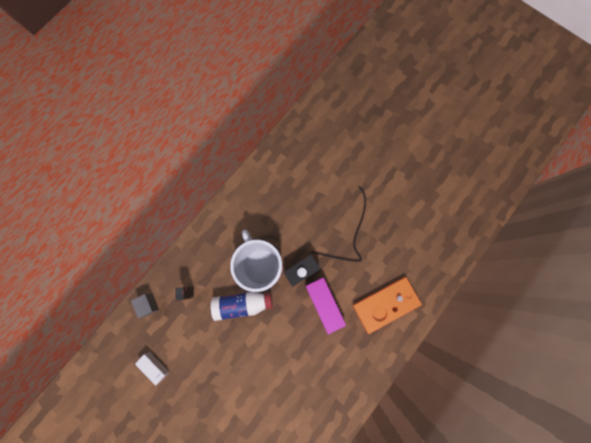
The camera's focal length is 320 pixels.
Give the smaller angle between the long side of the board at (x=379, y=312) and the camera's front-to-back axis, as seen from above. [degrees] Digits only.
63
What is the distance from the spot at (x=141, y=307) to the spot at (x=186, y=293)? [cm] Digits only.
9.4
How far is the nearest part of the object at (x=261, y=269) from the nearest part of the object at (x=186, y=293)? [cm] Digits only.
9.9
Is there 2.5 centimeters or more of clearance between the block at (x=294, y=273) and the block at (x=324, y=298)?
No.
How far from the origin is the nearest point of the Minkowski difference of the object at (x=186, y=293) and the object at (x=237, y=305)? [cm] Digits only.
4.4
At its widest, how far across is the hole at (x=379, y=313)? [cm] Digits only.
3.1
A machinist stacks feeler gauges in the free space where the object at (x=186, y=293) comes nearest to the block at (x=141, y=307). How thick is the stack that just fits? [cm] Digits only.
6.0
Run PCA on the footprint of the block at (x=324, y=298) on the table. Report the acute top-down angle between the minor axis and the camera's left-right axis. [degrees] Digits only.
25
